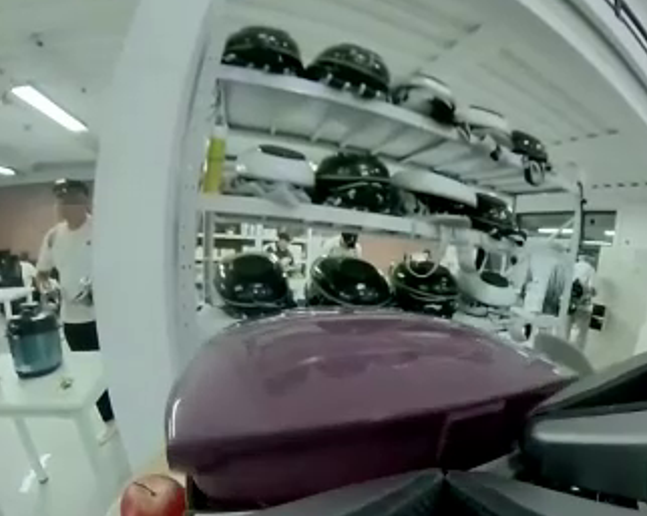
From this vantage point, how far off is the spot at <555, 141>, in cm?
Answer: Around 276.4 centimetres.
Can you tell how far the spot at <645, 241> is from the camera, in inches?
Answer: The depth is 105.8 inches.
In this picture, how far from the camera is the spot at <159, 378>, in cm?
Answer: Around 88.1 centimetres.
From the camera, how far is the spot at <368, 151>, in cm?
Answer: Roughly 169.0 centimetres from the viewpoint.
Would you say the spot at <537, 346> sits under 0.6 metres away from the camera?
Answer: nope
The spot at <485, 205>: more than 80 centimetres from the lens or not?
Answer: yep
